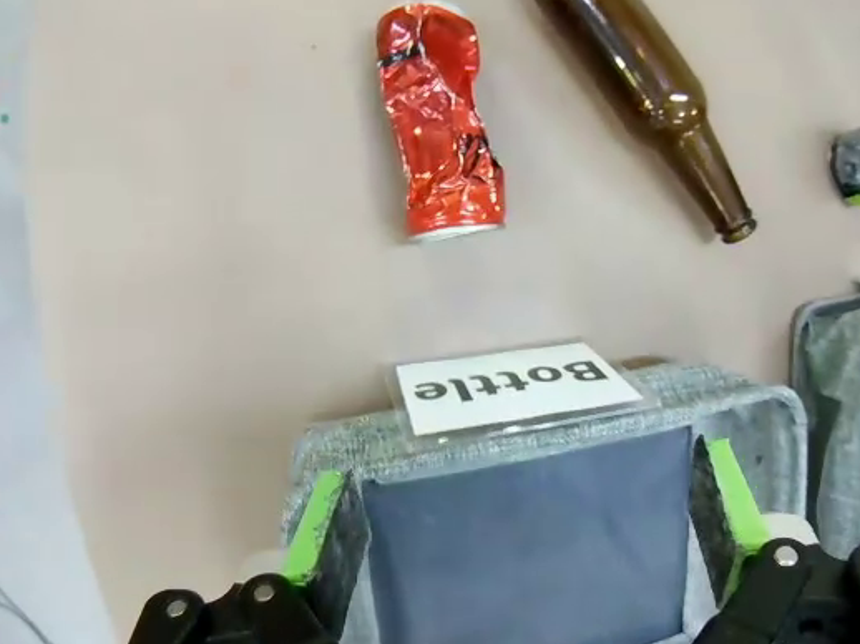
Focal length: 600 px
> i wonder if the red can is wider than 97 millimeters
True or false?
False.
